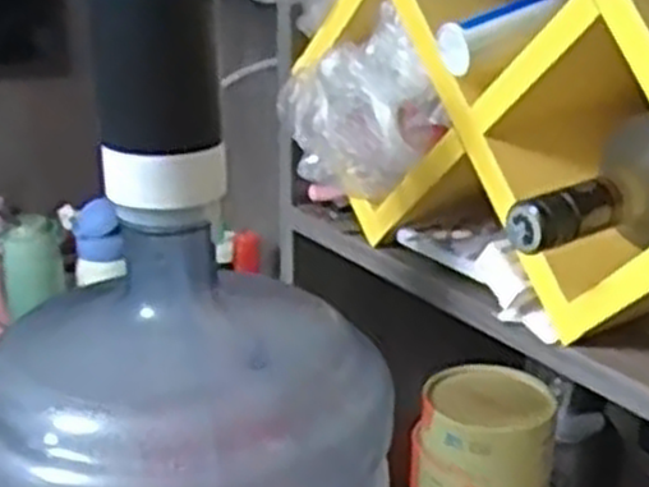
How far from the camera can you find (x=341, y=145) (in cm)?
69.6

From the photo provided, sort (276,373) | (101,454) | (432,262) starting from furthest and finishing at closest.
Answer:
(432,262) → (276,373) → (101,454)

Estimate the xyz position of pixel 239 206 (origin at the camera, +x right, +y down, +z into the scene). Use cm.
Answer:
(-11.5, -5.0, 137.4)

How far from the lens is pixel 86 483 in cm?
49.8

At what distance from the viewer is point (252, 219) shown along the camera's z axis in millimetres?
1392

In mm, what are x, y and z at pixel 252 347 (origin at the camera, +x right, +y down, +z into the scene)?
(-40, 58, 558)

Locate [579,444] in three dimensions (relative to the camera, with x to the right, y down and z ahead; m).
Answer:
(0.234, 0.184, 0.905)

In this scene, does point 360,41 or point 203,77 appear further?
point 360,41

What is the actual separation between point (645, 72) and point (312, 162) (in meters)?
0.291

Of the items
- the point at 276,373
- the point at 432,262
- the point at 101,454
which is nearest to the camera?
the point at 101,454

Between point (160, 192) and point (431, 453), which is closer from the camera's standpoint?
point (160, 192)

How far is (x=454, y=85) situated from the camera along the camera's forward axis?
0.599 metres

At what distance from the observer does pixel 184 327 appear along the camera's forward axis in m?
0.549

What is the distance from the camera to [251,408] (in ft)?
1.675

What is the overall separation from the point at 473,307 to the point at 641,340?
4.24 inches

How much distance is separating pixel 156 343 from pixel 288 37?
0.984ft

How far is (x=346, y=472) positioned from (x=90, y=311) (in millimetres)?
175

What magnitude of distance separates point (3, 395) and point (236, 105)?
2.319 feet

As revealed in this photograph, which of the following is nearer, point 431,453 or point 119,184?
point 119,184

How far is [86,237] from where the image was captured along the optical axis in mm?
1357

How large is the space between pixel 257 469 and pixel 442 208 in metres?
0.233

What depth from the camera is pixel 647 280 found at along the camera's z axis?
1.642 ft

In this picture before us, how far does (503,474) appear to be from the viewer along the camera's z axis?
0.712m
